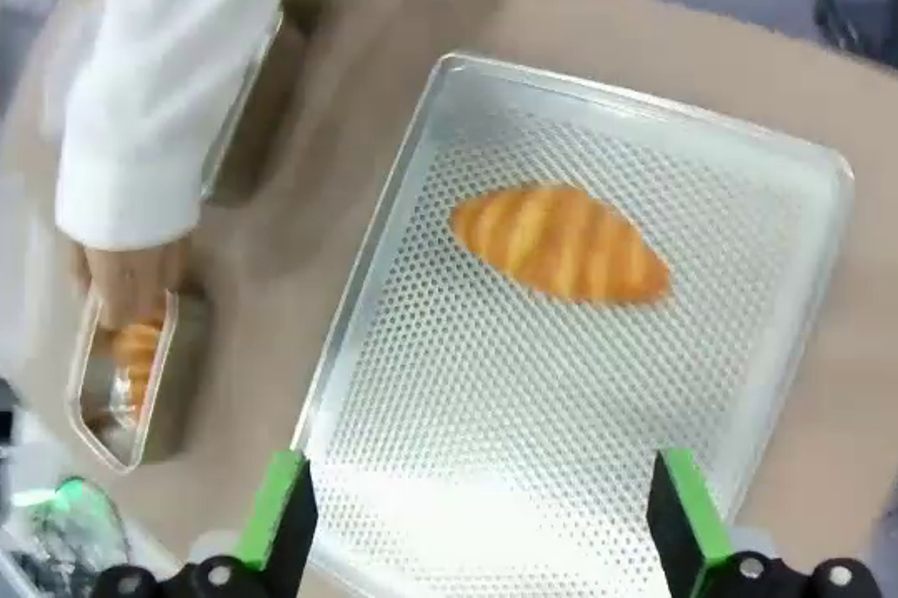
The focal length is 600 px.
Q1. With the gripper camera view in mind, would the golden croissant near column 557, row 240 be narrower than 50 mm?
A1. no

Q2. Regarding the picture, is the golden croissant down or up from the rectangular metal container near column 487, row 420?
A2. up

